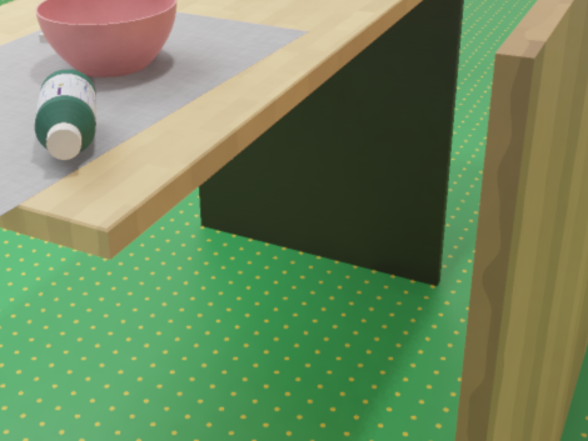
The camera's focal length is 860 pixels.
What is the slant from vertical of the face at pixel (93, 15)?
24°

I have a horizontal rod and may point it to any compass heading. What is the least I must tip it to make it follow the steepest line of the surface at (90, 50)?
67°

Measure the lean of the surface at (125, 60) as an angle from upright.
35°

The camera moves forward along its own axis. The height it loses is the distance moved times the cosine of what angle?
60°

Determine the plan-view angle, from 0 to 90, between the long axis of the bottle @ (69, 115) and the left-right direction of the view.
78°

